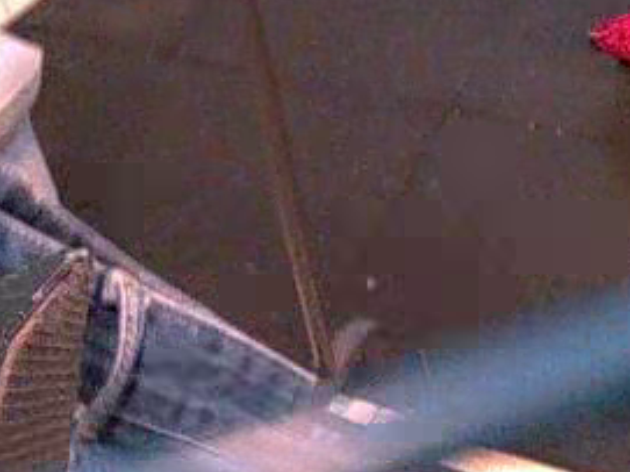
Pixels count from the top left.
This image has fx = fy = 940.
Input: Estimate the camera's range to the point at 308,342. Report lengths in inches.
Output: 38.9 in
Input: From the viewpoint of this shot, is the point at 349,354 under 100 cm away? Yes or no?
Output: yes
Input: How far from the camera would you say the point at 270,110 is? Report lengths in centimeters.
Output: 59.3 cm
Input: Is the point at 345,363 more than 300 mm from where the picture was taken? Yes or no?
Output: yes
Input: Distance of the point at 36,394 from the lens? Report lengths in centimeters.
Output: 9.1 cm
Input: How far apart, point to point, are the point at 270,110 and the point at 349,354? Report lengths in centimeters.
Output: 29.2 cm
